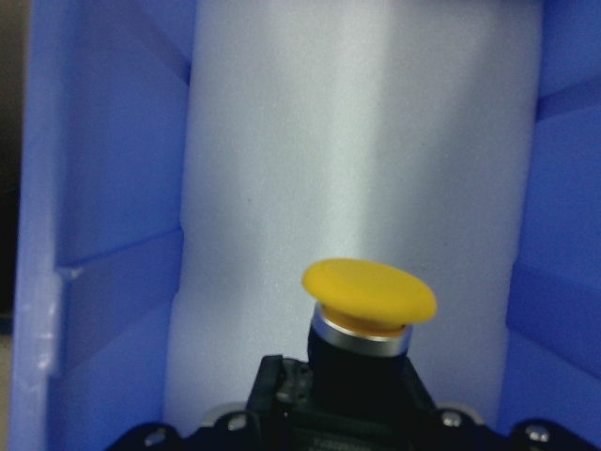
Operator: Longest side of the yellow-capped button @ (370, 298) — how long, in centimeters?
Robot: 4.4 cm
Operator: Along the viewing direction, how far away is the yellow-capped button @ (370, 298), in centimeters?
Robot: 13.3 cm
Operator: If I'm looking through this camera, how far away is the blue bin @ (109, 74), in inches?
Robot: 5.2 in
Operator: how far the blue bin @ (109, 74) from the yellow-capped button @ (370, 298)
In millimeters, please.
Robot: 104 mm
